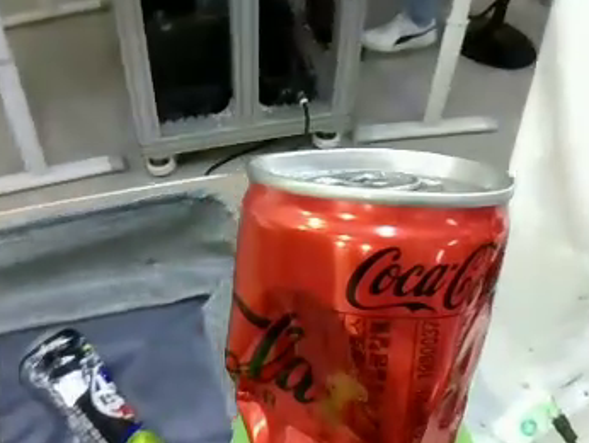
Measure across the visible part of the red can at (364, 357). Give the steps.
Real span ~ 4.6 cm
Endpoints: (229, 341), (472, 371)
Span in the image = sqrt((472 - 229)**2 + (371 - 341)**2) = 245 px
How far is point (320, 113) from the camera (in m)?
1.758
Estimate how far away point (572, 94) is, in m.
0.297
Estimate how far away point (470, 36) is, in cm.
215.4
